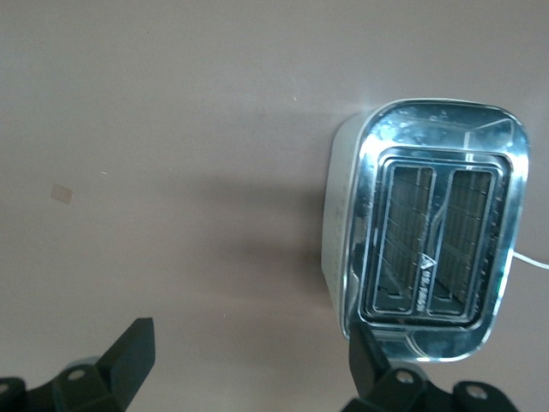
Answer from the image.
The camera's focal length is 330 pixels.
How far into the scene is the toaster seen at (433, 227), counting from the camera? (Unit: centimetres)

29.8 centimetres or so.

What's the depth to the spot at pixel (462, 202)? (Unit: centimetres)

33.2 centimetres.

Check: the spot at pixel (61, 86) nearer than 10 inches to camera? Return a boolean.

False

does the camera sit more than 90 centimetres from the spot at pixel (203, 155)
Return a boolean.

False

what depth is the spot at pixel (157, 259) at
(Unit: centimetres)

About 49.9 centimetres.

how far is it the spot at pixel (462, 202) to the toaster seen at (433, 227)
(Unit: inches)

About 2.4 inches, straight-line.

